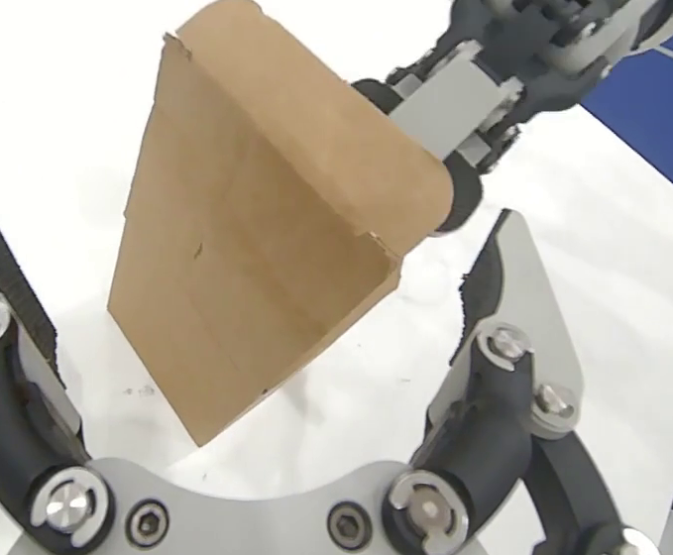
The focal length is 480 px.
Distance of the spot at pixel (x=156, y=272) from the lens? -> 172 mm.
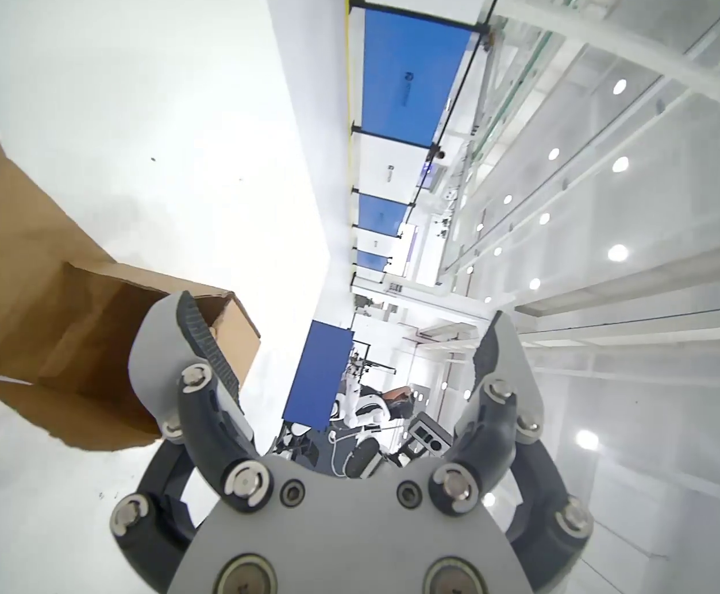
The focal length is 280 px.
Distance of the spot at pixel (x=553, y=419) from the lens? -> 5902 mm.
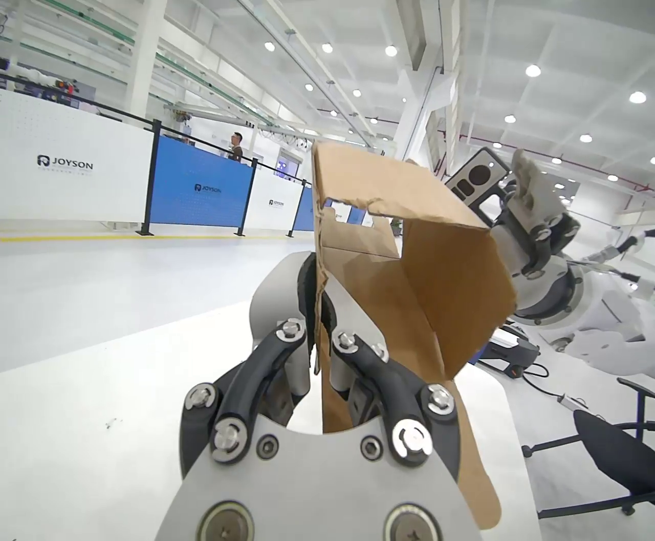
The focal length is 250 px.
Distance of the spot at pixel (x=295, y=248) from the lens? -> 4105 mm.
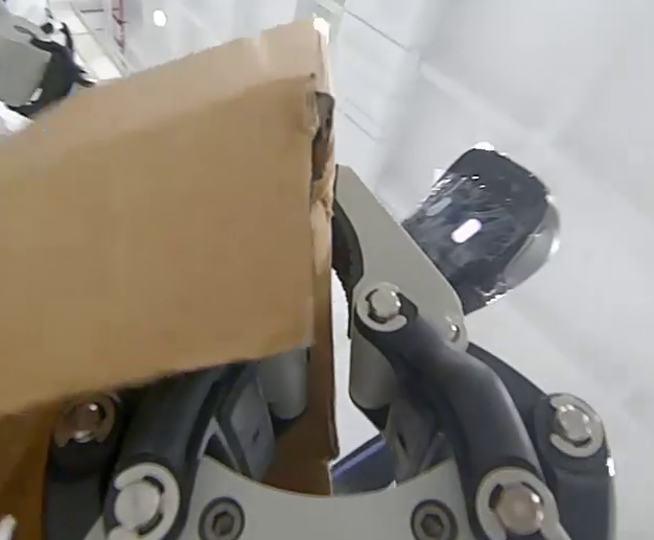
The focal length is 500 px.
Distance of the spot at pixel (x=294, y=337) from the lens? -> 84 mm.
